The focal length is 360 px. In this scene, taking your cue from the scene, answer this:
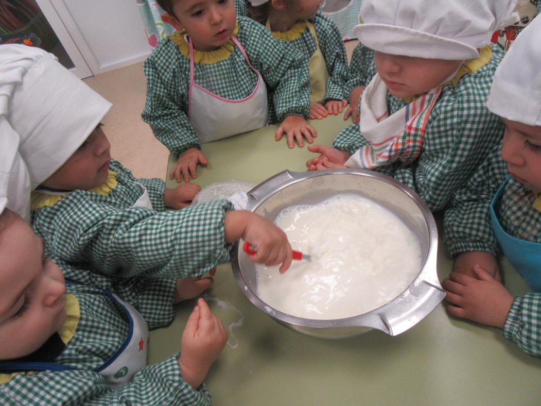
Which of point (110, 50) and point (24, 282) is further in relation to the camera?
point (110, 50)

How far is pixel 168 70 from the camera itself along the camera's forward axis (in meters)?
1.04

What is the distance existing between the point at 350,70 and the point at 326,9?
1424mm

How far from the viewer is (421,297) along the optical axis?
528 mm

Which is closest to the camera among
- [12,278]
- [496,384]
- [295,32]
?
[12,278]

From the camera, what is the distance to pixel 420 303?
1.72 feet

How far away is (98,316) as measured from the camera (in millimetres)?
636

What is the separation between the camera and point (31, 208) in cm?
69

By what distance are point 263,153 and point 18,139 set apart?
24.3 inches

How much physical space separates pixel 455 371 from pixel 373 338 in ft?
0.43

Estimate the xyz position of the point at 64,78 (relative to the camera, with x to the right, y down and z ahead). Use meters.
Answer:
(-0.37, -0.22, 0.63)

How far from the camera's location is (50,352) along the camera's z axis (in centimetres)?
56

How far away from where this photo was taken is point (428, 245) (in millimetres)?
608

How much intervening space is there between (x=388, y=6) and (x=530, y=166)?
361mm

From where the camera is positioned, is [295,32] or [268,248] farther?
[295,32]

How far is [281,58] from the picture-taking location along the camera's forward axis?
1.13 metres

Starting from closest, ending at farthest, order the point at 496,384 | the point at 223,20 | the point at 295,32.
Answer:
1. the point at 496,384
2. the point at 223,20
3. the point at 295,32

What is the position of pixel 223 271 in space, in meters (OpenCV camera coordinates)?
(-0.11, 0.15, 0.79)

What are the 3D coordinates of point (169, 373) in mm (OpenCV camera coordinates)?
(-167, 281, 587)

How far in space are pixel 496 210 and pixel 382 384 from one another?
41 centimetres

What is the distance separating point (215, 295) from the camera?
75 centimetres

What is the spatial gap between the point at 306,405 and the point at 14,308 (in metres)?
0.45

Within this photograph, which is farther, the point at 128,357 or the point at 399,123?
the point at 399,123
